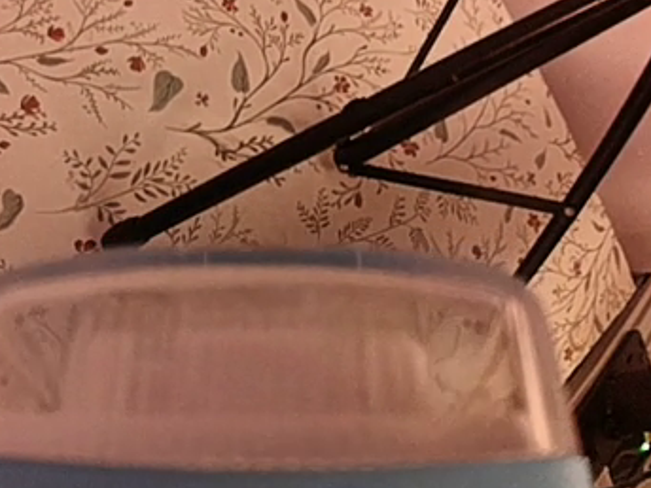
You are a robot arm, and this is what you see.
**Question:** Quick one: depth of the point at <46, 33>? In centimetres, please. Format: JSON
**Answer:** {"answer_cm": 35.4}

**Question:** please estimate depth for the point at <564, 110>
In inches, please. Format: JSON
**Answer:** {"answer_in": 28.0}

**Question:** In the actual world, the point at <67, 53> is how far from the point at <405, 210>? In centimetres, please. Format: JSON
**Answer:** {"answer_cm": 27.2}

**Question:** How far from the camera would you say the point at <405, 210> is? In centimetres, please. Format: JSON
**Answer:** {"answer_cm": 49.4}

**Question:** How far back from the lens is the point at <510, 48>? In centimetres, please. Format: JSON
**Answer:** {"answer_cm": 26.4}

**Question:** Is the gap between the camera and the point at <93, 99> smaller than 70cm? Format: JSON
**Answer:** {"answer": true}

